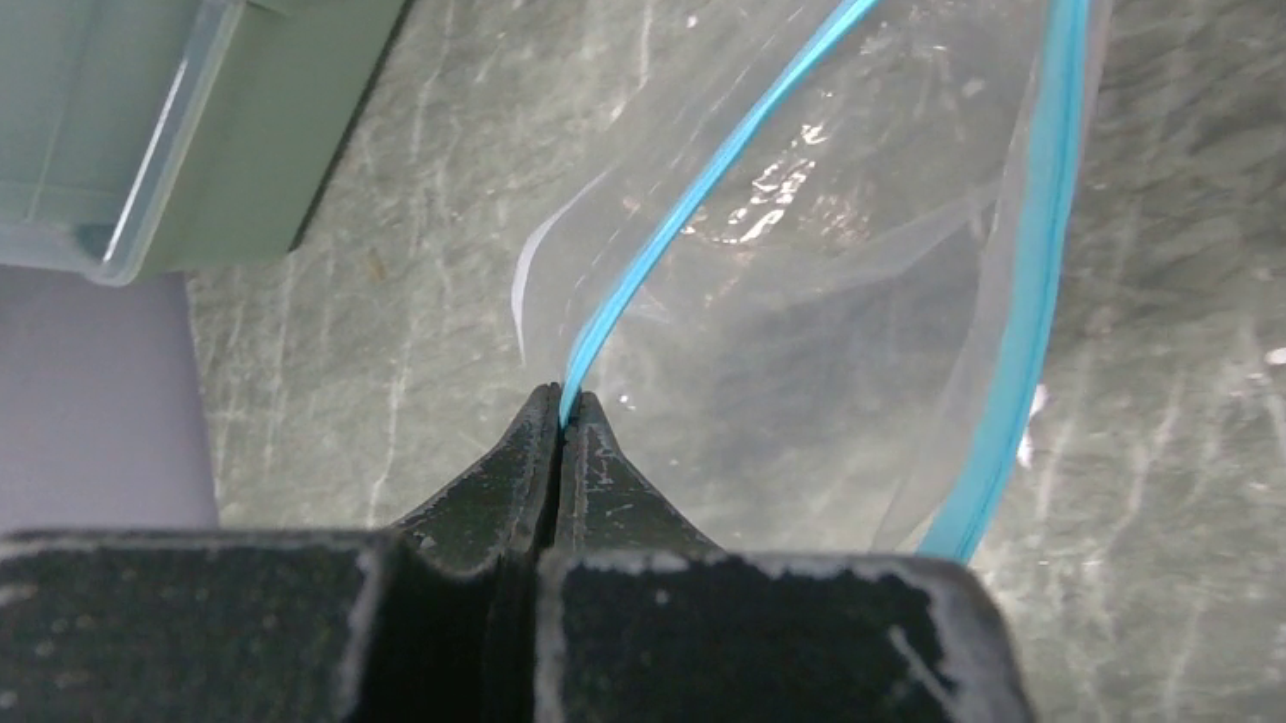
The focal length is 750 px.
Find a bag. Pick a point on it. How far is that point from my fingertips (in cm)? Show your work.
Where the fingertips would meet: pixel (570, 402), depth ≈ 14.9 cm
Bag: pixel (792, 308), depth ≈ 33.3 cm
Forward = object depth − fingertip depth = 33.3 − 14.9 = 18.4 cm
Right of the fingertips ≈ 9.2 cm
Down from the fingertips ≈ -2.0 cm
Distance = √(forward² + right² + down²) = √(18.4² + 9.2² + (-2.0)²) = 20.7 cm
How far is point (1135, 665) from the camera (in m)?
0.277
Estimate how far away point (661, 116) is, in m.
0.358
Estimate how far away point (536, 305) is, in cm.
39.7
